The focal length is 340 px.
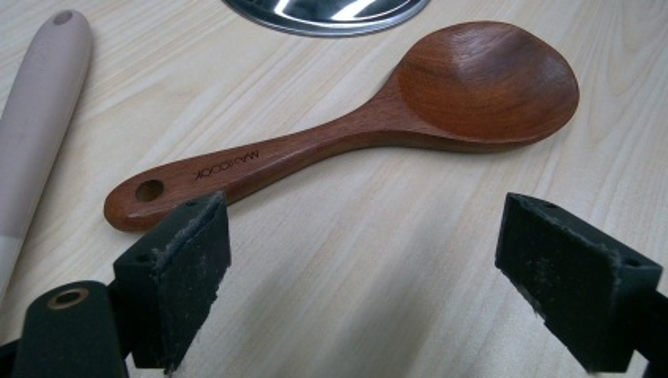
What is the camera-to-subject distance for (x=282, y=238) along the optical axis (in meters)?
0.132

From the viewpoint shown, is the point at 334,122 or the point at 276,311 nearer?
the point at 276,311

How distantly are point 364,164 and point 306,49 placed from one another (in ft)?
0.255

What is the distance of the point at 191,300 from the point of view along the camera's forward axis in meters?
0.072

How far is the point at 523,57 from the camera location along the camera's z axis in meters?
0.169

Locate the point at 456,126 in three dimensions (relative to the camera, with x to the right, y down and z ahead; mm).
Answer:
(53, -27, 148)

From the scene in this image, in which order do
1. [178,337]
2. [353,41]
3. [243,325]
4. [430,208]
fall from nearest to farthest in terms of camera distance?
1. [178,337]
2. [243,325]
3. [430,208]
4. [353,41]

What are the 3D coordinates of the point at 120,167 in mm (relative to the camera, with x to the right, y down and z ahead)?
(-90, -9, 143)

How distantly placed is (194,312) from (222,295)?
0.050 meters

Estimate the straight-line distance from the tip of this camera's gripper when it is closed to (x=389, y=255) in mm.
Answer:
28

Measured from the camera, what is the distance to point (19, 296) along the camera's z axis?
4.59 inches

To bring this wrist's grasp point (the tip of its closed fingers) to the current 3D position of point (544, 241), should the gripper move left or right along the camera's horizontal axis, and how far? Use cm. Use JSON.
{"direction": "right", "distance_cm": 3.5}

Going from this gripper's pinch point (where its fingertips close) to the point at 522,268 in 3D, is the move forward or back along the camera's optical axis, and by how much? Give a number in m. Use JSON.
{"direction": "back", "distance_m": 0.034}

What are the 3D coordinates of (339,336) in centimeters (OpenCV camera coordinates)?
(0.2, 5.0, 11.7)

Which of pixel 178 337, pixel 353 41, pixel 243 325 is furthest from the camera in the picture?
pixel 353 41

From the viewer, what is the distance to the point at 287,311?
0.120 m

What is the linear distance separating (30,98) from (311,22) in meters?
0.134

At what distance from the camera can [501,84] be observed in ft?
0.539

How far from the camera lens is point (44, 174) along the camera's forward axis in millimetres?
131

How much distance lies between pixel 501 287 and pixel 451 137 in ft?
0.204

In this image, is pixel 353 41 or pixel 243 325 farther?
pixel 353 41

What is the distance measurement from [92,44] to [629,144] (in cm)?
27.6

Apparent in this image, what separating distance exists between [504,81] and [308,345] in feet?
0.486

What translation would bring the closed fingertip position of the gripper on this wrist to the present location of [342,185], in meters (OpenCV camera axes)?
(-0.006, -0.009, 0.032)

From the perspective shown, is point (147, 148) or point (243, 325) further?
point (147, 148)

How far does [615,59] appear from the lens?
19.7 centimetres

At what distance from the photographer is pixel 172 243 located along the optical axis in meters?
0.067
